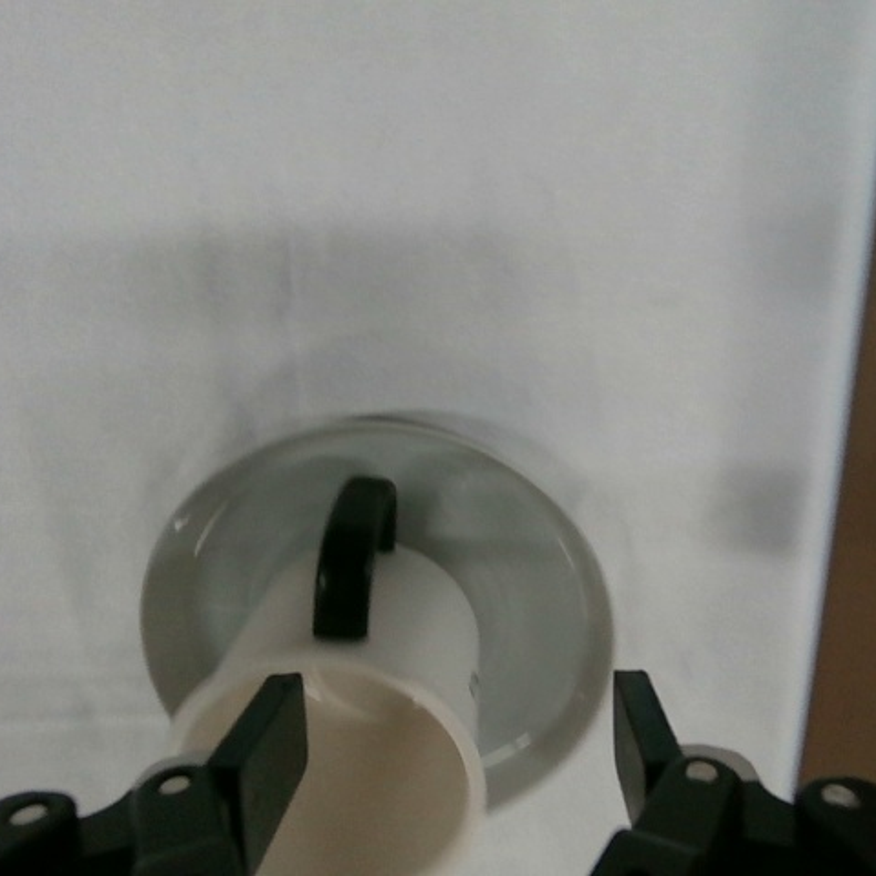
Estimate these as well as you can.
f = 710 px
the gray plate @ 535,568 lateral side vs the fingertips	right
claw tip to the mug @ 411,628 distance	71 mm
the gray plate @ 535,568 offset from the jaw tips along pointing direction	107 mm
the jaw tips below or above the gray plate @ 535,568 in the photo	below
